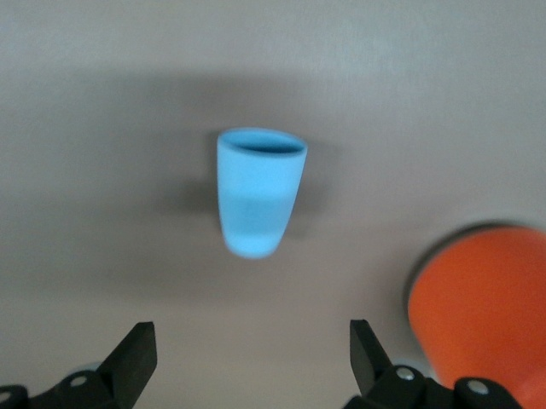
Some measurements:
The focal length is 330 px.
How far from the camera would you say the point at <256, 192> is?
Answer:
26.9 centimeters.
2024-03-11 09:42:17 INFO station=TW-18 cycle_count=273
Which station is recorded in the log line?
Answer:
The station is TW-18.
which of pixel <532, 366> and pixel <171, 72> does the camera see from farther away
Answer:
Pixel <171, 72>.
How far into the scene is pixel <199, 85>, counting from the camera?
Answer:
30.5 centimeters.
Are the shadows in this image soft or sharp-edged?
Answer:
The shadows are mostly soft and diffuse.
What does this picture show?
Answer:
A light blue cup and a rounded orange object, partly out of frame, are on a plain grey surface, with two black gripper fingers at the bottom edge.
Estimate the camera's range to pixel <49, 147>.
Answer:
33.1 centimeters.
